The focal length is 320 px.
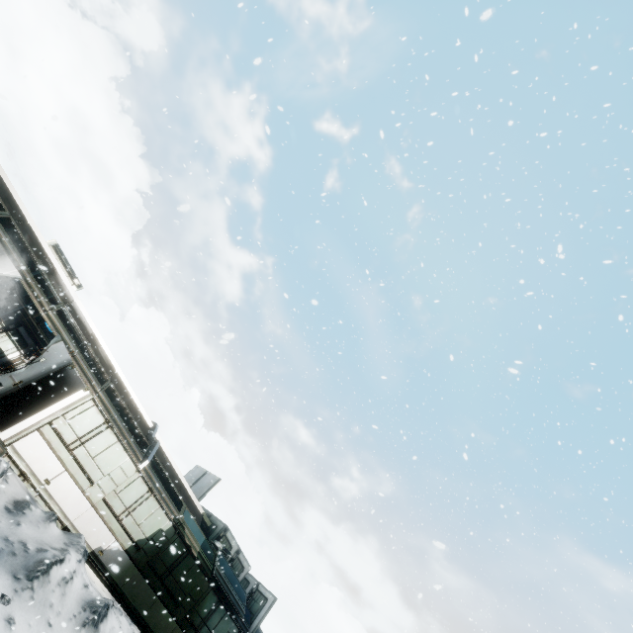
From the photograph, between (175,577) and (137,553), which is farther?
(175,577)

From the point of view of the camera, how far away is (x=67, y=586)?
27.6 feet

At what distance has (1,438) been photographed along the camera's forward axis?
10.4 m

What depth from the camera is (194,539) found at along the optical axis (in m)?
15.4

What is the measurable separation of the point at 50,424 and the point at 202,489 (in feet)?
43.5

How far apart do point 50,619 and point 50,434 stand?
5.79m

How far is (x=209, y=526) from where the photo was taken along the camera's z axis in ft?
60.8

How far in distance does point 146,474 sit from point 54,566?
18.4 ft

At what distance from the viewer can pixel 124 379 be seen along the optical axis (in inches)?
617

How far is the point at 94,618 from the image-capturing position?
336 inches

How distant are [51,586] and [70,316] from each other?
887cm

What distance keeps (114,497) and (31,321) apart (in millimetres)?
10391

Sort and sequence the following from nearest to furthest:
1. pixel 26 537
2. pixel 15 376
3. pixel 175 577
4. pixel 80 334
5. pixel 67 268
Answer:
pixel 26 537
pixel 15 376
pixel 80 334
pixel 175 577
pixel 67 268

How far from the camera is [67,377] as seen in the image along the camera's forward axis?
38.5 ft

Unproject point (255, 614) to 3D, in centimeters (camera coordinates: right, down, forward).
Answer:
(-345, 1692, 1795)

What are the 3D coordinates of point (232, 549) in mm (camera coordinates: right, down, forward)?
(-4832, 13465, 18297)

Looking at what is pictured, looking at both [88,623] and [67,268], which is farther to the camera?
[67,268]

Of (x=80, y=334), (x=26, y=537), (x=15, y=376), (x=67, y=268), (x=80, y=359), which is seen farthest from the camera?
(x=67, y=268)

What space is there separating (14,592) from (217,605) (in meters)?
11.9

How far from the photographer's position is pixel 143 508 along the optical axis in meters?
13.3

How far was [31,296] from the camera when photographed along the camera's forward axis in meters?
11.2

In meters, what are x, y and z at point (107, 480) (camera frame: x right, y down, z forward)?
(-8.17, 6.40, 12.37)

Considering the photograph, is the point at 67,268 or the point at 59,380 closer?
the point at 59,380
